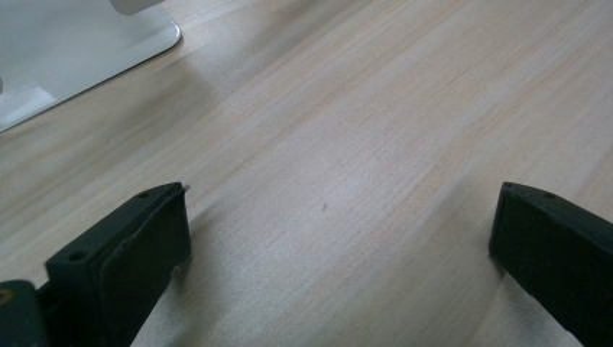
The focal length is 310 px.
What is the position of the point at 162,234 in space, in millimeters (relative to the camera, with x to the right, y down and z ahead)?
(-34, 14, 73)

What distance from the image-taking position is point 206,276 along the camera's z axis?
9.6 centimetres

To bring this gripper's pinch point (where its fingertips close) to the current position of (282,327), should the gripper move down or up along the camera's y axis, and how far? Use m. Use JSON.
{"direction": "down", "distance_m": 0.037}

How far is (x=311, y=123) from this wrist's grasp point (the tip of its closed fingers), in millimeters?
29

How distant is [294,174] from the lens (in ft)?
0.365

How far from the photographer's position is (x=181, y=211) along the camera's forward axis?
0.081m

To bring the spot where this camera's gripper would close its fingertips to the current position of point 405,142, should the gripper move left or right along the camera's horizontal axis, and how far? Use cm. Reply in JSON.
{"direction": "right", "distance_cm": 2.7}

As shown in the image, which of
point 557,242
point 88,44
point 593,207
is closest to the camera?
point 557,242

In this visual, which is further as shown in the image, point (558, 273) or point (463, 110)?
point (463, 110)

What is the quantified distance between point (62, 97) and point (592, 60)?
223 millimetres

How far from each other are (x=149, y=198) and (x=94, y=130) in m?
0.067

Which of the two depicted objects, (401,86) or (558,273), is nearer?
(558,273)

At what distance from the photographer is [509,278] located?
0.314 ft

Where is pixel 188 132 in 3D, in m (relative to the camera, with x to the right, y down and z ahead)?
(-0.045, -0.016, 0.119)

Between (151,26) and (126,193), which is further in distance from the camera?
(151,26)

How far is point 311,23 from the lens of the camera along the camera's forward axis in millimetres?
146

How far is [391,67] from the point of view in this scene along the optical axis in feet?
0.440

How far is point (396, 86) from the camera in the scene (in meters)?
0.129

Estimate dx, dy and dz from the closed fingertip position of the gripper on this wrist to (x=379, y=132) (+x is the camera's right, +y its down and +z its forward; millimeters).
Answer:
(18, -23, 6)

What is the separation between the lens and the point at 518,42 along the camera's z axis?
0.141 meters

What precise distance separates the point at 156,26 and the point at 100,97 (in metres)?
0.042

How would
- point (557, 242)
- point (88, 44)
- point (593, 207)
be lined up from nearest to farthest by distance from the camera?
point (557, 242) < point (593, 207) < point (88, 44)

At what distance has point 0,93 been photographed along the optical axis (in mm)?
125

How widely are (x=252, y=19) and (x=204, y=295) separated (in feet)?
0.400

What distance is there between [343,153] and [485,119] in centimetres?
5.8

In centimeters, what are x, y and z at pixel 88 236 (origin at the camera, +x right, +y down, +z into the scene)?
(-4.1, 1.2, 5.9)

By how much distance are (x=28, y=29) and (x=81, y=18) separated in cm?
2.3
